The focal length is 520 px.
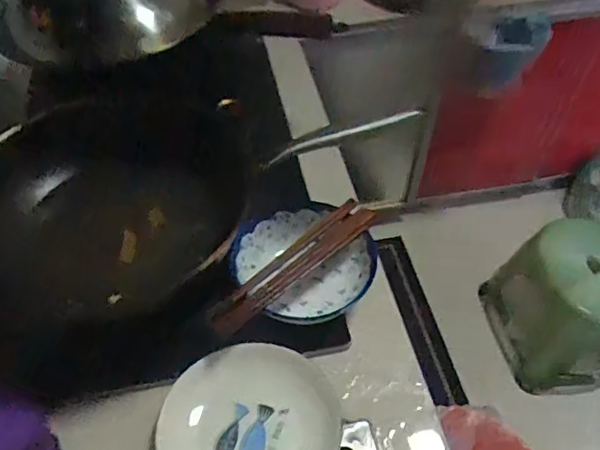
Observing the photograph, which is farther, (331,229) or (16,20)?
(16,20)

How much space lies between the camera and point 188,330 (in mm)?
574

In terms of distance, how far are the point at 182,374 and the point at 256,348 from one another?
0.086 m

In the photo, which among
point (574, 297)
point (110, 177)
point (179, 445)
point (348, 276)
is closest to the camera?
point (179, 445)

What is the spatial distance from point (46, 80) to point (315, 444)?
66.2 centimetres

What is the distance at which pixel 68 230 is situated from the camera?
1.919 feet

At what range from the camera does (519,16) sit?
1259 millimetres

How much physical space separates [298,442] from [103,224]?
0.323 m

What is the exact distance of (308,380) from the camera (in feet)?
1.886

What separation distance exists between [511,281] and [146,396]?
1.018 meters

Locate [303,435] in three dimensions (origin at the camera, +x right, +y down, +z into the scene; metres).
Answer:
(0.003, 0.223, 0.536)

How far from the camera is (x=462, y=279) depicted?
1.517 m

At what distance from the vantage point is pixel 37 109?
0.835 meters

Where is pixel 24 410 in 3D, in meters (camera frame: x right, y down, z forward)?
(-0.300, 0.202, 0.553)

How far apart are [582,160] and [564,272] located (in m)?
0.572

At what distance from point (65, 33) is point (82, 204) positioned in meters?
0.304

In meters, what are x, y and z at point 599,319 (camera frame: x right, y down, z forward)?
(0.705, 0.222, 1.204)

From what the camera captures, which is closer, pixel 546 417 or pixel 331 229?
pixel 331 229

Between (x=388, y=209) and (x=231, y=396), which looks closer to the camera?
(x=231, y=396)

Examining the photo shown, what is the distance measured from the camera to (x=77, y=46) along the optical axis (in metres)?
0.769

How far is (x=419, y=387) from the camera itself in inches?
23.20

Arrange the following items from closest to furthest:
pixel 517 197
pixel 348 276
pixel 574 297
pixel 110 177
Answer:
pixel 348 276 < pixel 110 177 < pixel 574 297 < pixel 517 197

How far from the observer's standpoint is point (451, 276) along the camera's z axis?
4.966 ft
